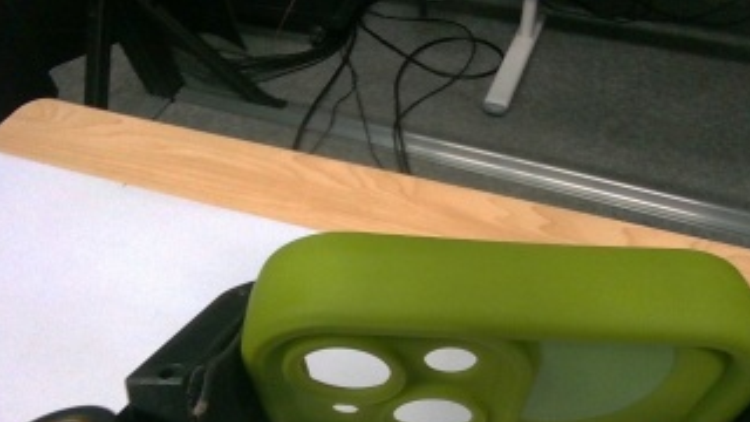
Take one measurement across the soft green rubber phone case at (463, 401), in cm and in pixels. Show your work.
Actual size ≈ 7.2 cm
Edges: (258, 391), (733, 416)
Size in the image = √((733 - 258)² + (416 - 391)²) = 476 px
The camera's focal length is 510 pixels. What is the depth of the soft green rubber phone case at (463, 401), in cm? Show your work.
Depth = focal length × actual size / size in the image = 510 × 7.2 / 476 = 7.7 cm
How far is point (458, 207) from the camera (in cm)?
45.8
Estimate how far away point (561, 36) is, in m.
1.64
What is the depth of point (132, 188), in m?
0.45
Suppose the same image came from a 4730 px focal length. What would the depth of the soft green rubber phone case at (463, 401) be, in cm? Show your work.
Depth = focal length × actual size / size in the image = 4730 × 7.2 / 476 = 71.5 cm
